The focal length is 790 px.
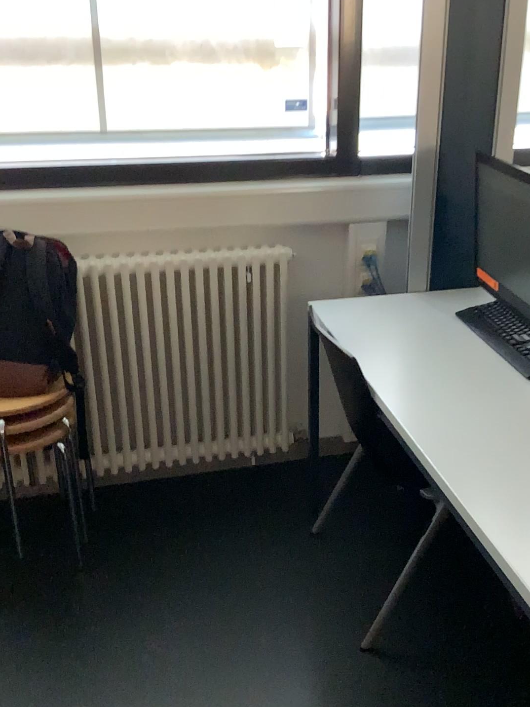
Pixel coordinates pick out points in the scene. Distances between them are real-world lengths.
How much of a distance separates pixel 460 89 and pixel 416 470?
48.7 inches

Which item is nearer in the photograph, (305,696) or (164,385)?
(305,696)

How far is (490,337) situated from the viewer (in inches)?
83.9

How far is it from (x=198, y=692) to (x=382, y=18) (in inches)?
89.3

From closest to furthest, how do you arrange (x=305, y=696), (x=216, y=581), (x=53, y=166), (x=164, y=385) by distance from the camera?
(x=305, y=696), (x=216, y=581), (x=53, y=166), (x=164, y=385)

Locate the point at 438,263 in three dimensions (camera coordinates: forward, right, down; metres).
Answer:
(2.44, 0.54, -0.28)

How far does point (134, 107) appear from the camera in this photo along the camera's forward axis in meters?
2.58

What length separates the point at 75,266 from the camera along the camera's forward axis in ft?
8.06

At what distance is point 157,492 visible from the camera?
2.77m

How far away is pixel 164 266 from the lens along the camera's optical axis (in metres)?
2.50

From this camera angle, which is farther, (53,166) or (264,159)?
(264,159)

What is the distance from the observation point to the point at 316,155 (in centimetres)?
275

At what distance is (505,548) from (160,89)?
190 cm

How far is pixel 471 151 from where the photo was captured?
7.69ft

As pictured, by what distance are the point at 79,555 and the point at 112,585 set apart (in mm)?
174

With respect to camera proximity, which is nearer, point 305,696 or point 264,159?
point 305,696

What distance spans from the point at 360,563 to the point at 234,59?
1.66 meters

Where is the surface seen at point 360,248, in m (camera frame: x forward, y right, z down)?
(2.64, 0.32, -0.35)

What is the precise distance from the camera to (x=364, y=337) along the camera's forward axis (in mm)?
2156

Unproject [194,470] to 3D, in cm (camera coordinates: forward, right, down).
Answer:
(283, -25, 42)

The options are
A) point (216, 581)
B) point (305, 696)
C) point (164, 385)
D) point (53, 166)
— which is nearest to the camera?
point (305, 696)

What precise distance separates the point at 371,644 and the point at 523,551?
93 centimetres

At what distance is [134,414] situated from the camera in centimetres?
269
